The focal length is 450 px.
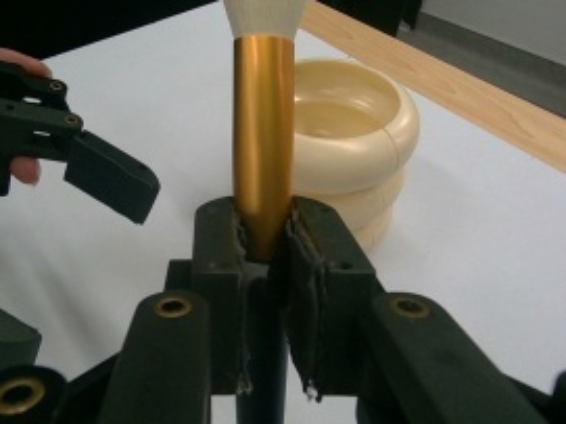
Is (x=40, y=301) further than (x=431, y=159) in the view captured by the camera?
No

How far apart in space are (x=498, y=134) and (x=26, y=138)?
0.392m

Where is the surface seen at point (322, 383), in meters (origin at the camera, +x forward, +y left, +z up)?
(0.082, -0.007, -0.030)

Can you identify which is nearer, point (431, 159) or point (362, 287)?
point (362, 287)

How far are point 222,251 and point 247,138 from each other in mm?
26

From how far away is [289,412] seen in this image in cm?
23.3

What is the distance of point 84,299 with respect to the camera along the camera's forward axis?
0.882 feet

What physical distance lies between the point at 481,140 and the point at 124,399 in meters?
0.390

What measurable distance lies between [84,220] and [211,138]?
127mm

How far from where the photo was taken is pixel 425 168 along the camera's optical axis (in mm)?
365

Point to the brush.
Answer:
[264, 124]

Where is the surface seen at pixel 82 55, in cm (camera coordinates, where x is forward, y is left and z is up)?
(46.2, 21.5, 16.9)

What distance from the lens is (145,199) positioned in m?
0.179

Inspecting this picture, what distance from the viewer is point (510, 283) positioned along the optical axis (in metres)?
0.297

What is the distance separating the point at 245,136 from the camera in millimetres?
94

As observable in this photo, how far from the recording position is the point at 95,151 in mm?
171

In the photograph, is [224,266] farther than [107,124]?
No

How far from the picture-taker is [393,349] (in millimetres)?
65
